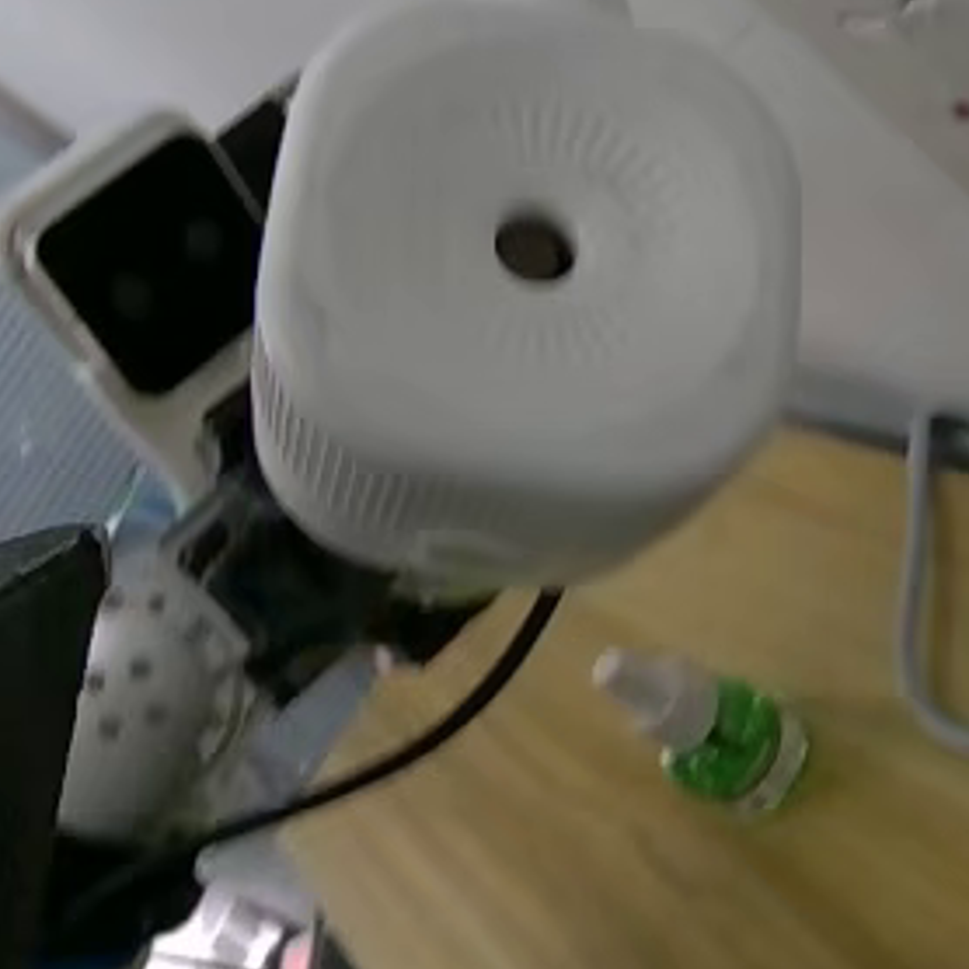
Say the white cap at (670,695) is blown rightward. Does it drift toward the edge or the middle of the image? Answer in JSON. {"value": "the edge"}
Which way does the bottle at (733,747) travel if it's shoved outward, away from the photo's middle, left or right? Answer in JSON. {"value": "right"}
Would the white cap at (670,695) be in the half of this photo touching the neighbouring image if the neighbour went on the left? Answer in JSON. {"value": "no"}
